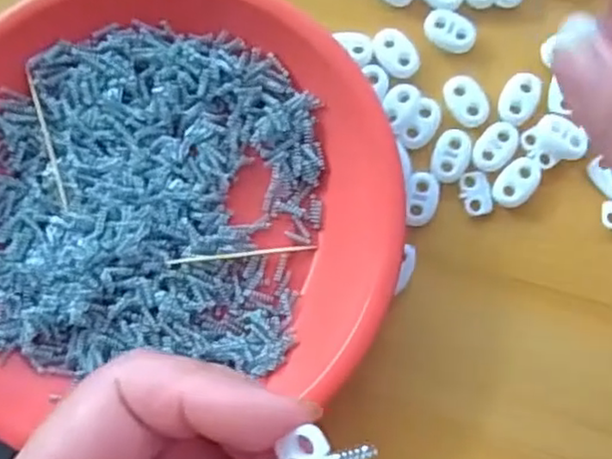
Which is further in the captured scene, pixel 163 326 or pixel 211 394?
pixel 163 326

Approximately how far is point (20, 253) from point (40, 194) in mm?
25

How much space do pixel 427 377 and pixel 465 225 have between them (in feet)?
0.216

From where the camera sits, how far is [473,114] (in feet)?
0.912

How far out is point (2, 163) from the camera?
11.45 inches

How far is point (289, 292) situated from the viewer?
278 millimetres

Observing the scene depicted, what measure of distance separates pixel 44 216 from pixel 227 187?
0.075m

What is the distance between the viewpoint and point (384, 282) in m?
0.252

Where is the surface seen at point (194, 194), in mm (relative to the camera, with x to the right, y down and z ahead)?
(-45, -14, 280)

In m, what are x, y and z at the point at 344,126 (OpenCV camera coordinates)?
(0.016, -0.041, 0.270)

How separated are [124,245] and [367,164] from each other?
0.335ft

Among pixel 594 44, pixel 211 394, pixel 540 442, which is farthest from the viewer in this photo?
pixel 540 442

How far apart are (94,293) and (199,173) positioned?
0.209 feet

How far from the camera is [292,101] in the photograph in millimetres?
278

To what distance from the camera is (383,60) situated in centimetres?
28.6

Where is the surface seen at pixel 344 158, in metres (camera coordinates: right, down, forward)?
(0.016, -0.028, 0.272)

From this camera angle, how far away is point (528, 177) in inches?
10.68

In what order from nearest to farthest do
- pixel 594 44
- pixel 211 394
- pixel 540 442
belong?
pixel 211 394 < pixel 594 44 < pixel 540 442

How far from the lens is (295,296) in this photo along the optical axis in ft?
0.911

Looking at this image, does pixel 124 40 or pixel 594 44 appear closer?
pixel 594 44

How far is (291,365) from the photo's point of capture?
0.869ft

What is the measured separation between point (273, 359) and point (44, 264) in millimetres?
99

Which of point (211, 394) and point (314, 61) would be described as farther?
point (314, 61)
